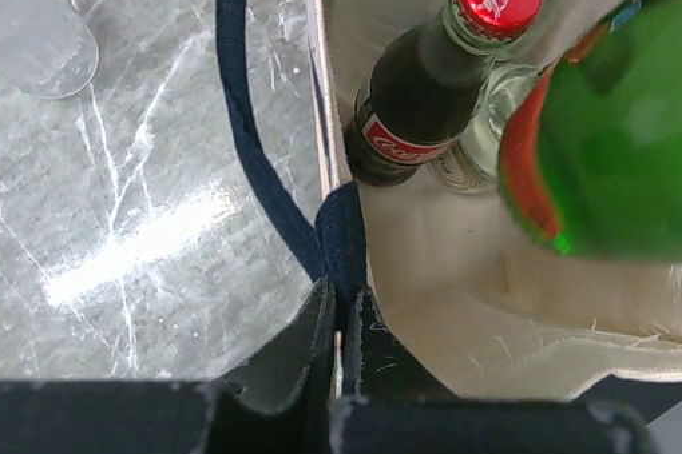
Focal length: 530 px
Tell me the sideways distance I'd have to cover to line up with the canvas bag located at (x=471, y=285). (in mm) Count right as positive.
+80
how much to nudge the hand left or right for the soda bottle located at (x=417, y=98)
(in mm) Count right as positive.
+25
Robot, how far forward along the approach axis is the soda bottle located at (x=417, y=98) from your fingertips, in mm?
104
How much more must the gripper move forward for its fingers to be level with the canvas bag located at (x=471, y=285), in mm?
139
